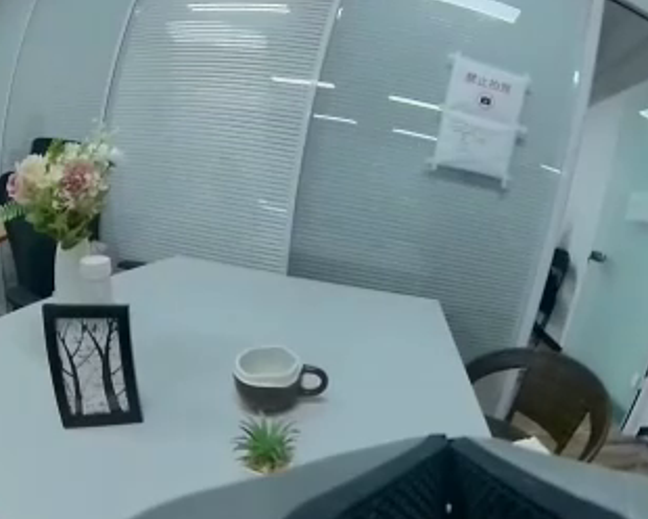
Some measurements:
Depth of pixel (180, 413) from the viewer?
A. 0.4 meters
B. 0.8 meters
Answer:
A
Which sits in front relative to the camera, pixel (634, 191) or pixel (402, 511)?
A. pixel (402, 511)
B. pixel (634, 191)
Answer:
A
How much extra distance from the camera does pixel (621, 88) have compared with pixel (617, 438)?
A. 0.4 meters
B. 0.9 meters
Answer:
A
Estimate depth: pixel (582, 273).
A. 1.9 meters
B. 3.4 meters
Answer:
A
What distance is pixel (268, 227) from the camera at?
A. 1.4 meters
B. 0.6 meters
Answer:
A
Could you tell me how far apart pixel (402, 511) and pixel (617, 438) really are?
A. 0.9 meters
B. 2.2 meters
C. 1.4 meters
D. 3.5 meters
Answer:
B
